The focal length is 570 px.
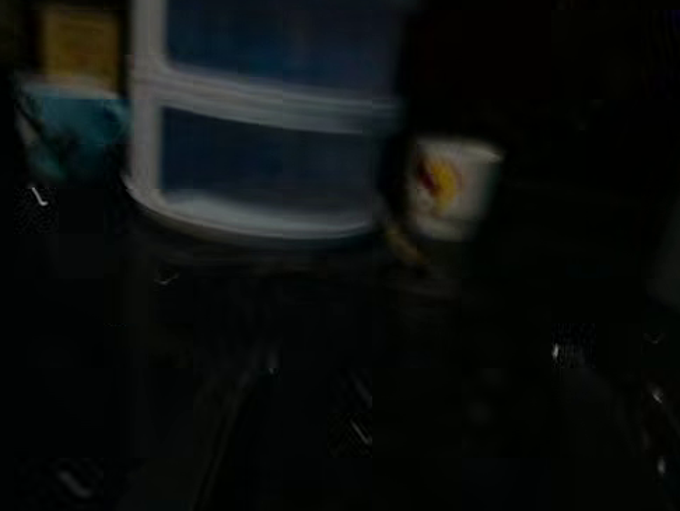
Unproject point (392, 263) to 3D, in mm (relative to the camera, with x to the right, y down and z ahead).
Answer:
(44, 7, 454)

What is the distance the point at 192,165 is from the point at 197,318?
0.182m

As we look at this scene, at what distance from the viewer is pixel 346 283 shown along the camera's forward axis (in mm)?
407

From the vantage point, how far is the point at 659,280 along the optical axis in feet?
1.507

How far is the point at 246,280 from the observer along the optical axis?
0.391 metres

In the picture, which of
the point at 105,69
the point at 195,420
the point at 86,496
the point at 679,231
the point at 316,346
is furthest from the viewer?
the point at 105,69

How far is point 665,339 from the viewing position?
384 mm

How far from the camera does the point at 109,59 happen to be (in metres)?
0.603

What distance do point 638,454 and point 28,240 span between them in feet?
1.396

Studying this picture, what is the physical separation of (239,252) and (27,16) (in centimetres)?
36.4

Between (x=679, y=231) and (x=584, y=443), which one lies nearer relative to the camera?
(x=584, y=443)

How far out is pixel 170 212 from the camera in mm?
461

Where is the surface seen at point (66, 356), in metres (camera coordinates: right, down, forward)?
(-0.133, 0.049, 0.281)

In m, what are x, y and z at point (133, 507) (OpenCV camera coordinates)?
(-0.025, 0.030, 0.068)

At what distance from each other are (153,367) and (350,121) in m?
0.247

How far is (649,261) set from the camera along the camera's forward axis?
0.481m

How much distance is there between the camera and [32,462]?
21.4 cm

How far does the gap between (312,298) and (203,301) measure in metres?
0.071

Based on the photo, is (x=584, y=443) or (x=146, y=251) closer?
(x=584, y=443)

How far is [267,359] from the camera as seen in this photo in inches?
4.11

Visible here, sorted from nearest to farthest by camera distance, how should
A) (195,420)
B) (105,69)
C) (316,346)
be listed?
(195,420) → (316,346) → (105,69)

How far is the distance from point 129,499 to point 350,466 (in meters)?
0.173
